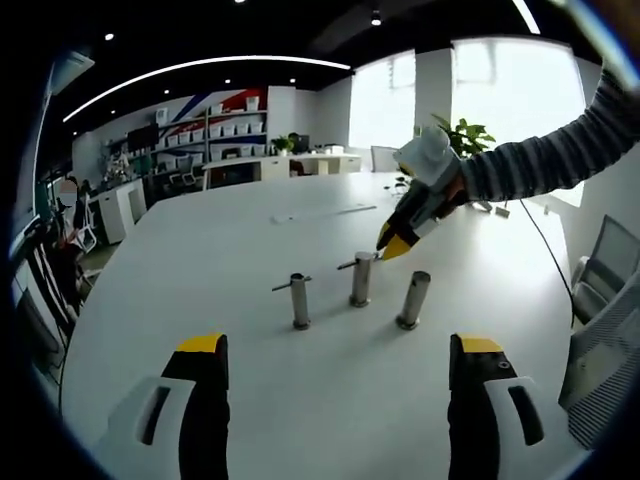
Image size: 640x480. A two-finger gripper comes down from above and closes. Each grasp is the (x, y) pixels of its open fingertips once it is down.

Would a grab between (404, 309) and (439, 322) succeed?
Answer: No

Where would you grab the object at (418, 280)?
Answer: [[391, 291], [438, 310]]

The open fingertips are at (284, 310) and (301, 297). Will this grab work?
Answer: No

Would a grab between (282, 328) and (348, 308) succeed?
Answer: No

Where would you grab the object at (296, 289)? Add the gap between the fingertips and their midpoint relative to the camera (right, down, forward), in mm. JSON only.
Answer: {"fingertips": [[262, 311], [324, 296]], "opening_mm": 64, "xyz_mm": [-38, 58, 198]}

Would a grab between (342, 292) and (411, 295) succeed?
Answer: No

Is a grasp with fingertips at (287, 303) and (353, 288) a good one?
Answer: No

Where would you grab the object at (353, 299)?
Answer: [[335, 273], [387, 282]]

